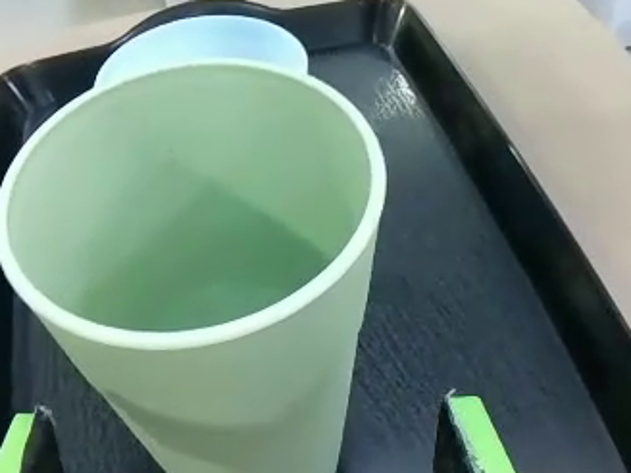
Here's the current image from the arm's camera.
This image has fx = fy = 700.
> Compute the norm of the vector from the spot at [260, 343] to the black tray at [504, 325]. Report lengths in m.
About 0.217m, straight-line.
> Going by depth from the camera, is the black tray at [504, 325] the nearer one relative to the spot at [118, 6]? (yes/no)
Yes.
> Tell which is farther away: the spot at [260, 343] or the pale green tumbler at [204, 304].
The pale green tumbler at [204, 304] is the farther one.
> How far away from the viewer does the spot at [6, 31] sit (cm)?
The camera is 222.4cm from the spot at [6, 31].
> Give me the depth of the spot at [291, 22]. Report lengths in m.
It's roughly 0.456m from the lens.
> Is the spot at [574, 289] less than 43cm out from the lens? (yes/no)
Yes.
